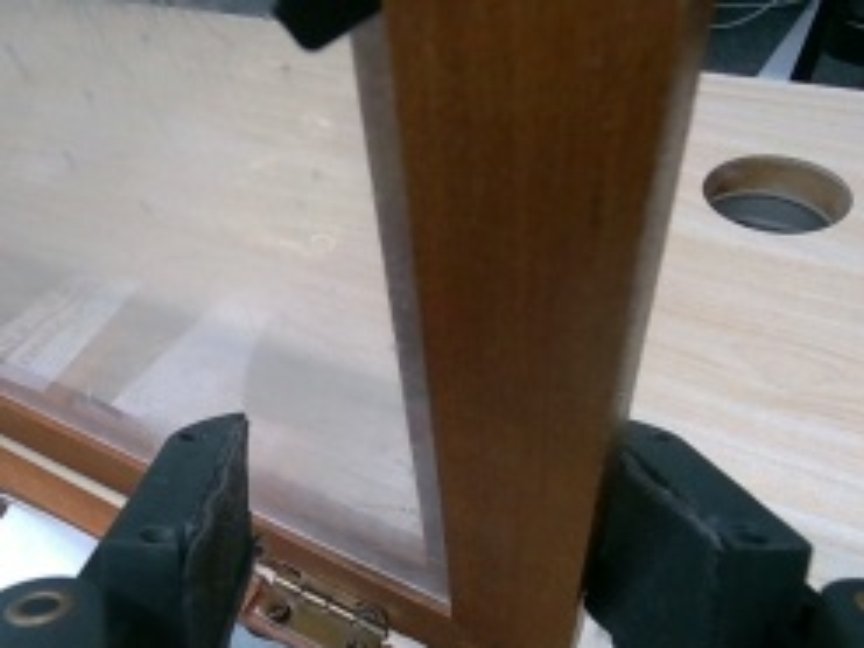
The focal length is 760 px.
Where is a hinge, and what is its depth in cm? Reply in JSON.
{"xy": [309, 614], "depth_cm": 13.6}
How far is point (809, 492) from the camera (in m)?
0.20
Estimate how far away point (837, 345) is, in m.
0.23
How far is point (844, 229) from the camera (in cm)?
26.2
